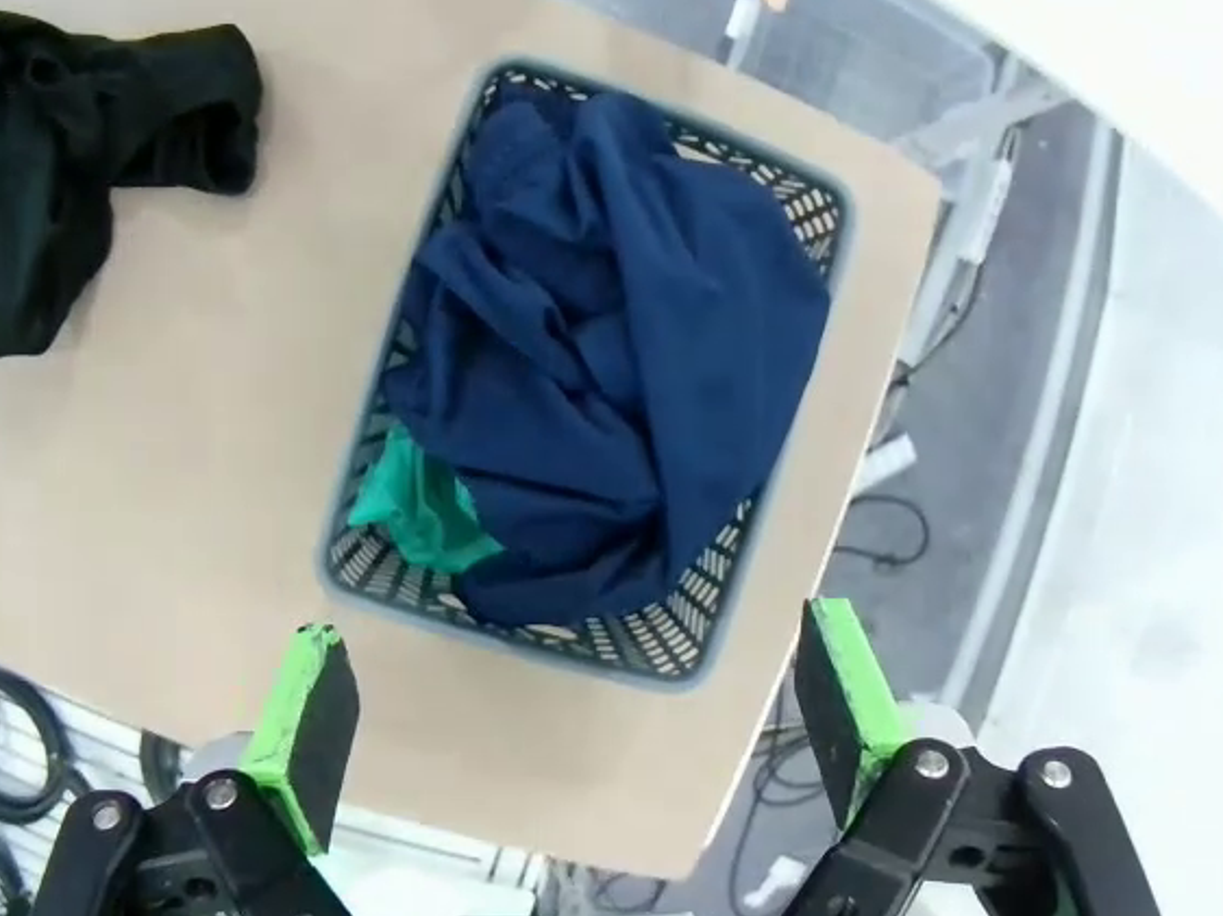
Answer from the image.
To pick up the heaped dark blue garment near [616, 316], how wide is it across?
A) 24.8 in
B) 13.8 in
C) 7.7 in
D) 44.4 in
C
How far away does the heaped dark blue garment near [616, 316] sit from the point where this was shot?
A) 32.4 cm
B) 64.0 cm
A
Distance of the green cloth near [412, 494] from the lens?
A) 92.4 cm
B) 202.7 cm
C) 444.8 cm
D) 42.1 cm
D
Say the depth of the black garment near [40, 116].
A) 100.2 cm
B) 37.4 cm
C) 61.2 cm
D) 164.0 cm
B
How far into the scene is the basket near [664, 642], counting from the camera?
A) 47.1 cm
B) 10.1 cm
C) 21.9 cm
A
